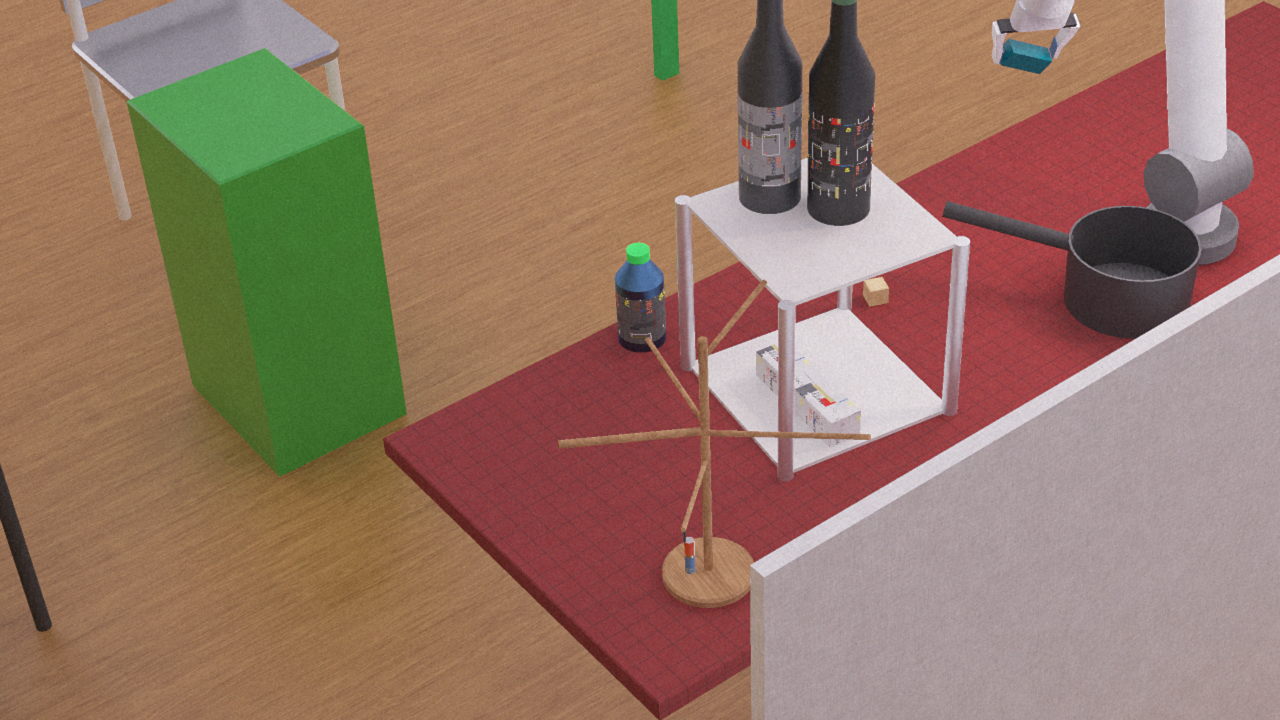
Input: Work out how far the pot near x=1117, y=254 is from the camera's viewpoint.
[A] 2.75 metres
[B] 6.12 metres
[C] 4.10 metres
Output: A
Input: Tell me how far into the scene the bottle near x=640, y=301 sits, measured from the camera.
[A] 2.60 metres
[B] 5.37 metres
Output: A
Input: How much distance lies between the bottle near x=640, y=301 and the block near x=1025, y=56, point to point?
[A] 0.73 metres
[B] 0.47 metres
[C] 1.13 metres
[D] 1.75 metres
Output: A
